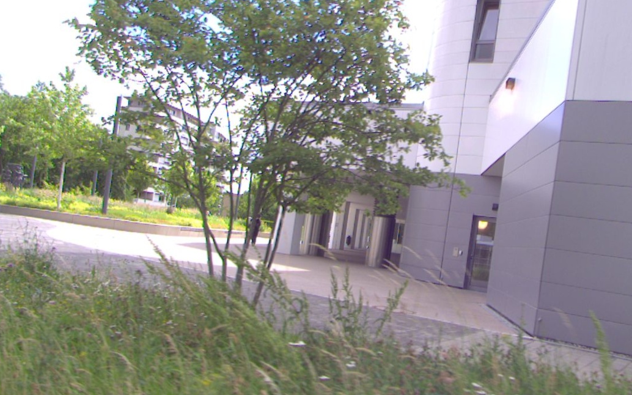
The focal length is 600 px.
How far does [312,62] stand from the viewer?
518cm

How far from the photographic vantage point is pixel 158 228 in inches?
1172

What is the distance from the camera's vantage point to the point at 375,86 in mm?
5532

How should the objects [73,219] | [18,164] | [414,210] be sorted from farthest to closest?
[18,164] > [73,219] > [414,210]

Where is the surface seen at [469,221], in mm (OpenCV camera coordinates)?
(4895, 696, 18729)

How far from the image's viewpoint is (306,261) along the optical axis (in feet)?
75.1

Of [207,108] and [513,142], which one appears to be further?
[513,142]

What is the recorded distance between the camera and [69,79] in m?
29.5

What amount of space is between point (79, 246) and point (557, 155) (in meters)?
11.6

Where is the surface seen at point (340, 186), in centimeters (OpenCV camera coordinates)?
(29, -11, 660)

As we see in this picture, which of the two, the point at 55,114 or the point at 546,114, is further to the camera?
the point at 55,114

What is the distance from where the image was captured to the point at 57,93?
92.9 feet

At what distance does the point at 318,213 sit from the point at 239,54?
6.82ft

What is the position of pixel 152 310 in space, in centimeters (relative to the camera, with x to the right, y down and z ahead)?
(-155, 107, 617)

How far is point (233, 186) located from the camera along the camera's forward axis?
6.31m

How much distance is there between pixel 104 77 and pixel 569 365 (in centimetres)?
601

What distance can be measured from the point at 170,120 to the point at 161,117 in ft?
2.30

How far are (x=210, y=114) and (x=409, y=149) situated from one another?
6.19 feet

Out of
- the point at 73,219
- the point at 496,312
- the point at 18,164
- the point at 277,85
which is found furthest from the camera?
the point at 18,164

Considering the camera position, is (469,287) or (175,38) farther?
(469,287)

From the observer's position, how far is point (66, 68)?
29.7m

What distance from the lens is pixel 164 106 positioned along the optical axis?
631 cm

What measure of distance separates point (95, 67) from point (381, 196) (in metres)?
2.83
